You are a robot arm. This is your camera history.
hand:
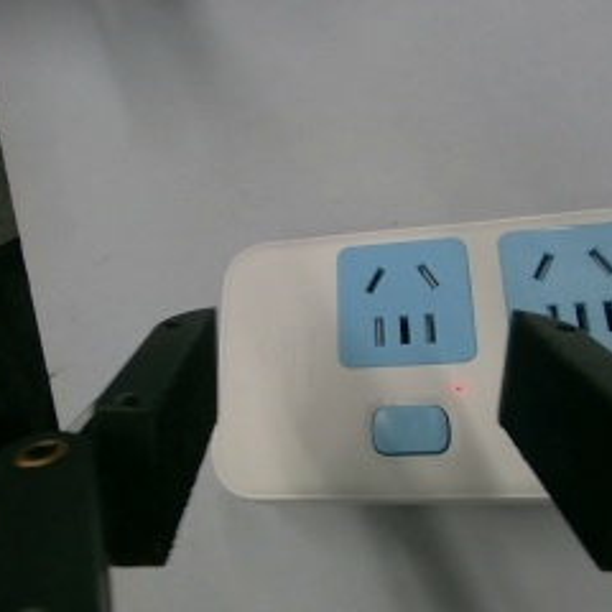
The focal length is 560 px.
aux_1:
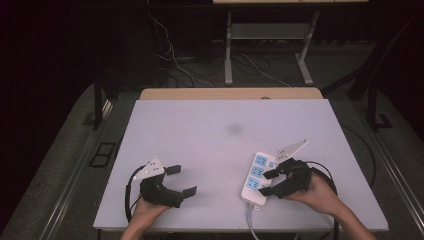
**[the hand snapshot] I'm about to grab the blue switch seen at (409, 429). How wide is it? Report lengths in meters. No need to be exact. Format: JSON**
{"value_m": 0.01}

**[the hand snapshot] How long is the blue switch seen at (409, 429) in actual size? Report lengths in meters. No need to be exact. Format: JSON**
{"value_m": 0.02}

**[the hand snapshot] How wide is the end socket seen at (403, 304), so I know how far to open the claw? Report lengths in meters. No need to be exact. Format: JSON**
{"value_m": 0.03}

